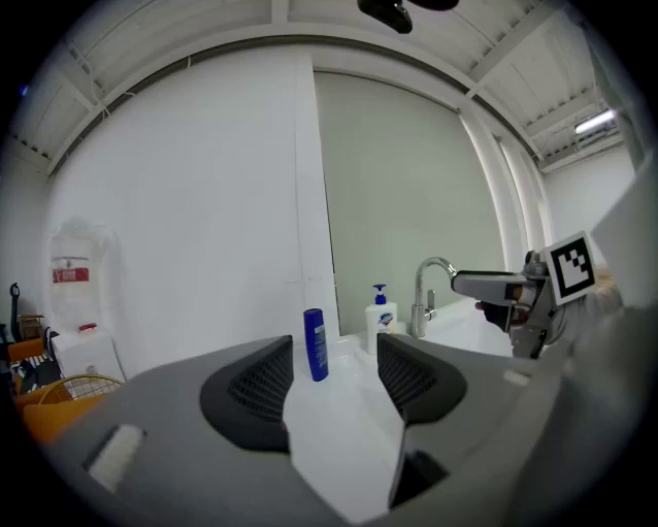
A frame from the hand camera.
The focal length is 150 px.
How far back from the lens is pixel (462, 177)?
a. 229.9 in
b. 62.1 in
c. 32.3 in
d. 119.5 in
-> c. 32.3 in
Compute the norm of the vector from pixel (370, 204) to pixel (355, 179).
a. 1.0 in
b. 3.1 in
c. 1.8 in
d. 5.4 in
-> d. 5.4 in
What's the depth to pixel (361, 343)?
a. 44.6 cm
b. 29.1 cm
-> a. 44.6 cm
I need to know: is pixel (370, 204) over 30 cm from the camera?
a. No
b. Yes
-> b. Yes
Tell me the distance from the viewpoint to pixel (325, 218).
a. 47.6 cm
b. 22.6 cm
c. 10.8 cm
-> a. 47.6 cm
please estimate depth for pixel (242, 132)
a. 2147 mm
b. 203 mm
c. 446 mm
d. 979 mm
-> c. 446 mm
